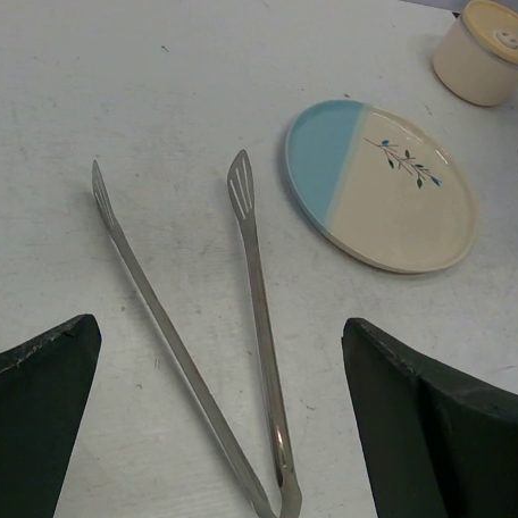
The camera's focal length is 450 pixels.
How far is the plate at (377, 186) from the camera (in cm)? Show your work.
True size ≈ 20.7 cm
Edges: (290, 128), (469, 248)
Size in pixels = sqrt((469 - 290)^2 + (248 - 128)^2) = 216 px
Depth = focal length * true size / size in pixels = 450 * 20.7 / 216 = 43.1 cm
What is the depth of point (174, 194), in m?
0.370
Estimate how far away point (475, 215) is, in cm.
44.5
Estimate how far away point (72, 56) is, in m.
0.411
